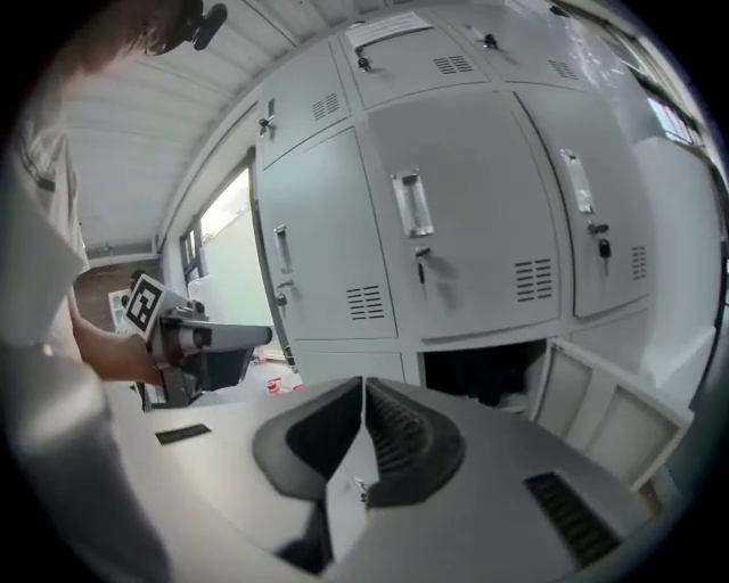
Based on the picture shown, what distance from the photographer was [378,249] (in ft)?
0.947

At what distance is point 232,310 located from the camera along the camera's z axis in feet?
6.145

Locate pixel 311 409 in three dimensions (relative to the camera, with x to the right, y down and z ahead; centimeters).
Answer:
(-2.5, 5.3, 6.7)

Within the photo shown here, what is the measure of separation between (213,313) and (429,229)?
1.491 meters

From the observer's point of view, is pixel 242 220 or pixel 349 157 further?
pixel 242 220

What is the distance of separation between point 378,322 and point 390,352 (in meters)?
0.064

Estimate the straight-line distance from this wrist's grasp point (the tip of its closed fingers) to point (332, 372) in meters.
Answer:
0.319

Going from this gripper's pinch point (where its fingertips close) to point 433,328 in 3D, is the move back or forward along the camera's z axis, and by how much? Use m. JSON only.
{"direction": "forward", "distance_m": 0.163}

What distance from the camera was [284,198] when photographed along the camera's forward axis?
34.1 centimetres

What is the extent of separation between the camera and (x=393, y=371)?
324mm

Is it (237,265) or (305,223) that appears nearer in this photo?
(305,223)

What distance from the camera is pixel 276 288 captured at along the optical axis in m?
0.396

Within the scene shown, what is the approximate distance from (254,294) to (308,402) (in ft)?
6.321

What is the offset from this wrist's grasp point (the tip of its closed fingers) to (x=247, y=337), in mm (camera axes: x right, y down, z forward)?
(-127, -2, 63)

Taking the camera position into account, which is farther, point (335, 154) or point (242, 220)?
point (242, 220)

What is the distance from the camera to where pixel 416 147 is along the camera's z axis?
0.754 ft

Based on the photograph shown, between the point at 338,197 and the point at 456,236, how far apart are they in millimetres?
218

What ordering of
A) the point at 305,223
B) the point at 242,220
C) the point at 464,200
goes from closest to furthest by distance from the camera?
the point at 464,200
the point at 305,223
the point at 242,220

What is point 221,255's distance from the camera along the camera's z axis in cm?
179.3

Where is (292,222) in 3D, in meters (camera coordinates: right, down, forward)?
(-0.161, -0.154, 0.344)

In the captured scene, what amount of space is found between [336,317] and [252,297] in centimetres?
174.5

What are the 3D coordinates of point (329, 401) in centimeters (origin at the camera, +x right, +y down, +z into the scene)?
(-1.8, 5.4, 7.7)

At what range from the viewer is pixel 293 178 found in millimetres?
324

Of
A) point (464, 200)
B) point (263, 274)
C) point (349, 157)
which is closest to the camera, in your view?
point (464, 200)

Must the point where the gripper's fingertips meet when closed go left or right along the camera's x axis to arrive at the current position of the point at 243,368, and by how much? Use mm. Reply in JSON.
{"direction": "left", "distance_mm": 157}

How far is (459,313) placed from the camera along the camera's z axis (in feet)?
0.828

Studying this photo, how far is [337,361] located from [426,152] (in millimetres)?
443
